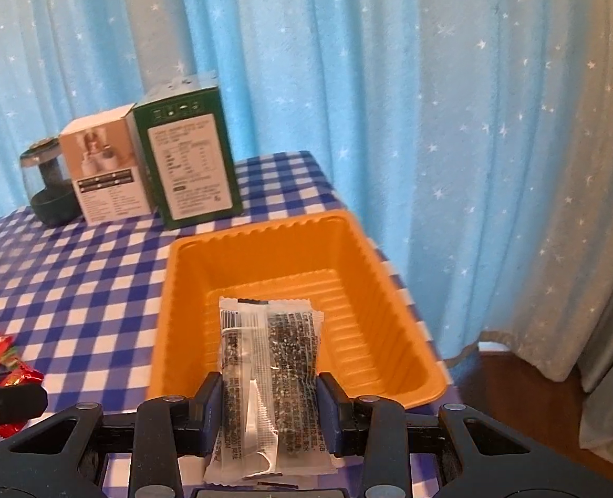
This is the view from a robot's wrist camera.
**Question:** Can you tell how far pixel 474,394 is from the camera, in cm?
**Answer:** 113.2 cm

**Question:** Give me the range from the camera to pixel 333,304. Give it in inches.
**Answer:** 16.8 in

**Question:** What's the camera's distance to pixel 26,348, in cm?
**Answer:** 39.4 cm

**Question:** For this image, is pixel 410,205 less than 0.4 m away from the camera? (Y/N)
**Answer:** N

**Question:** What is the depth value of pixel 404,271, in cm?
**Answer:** 103.8 cm

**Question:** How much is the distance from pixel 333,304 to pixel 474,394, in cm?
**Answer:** 96.3 cm

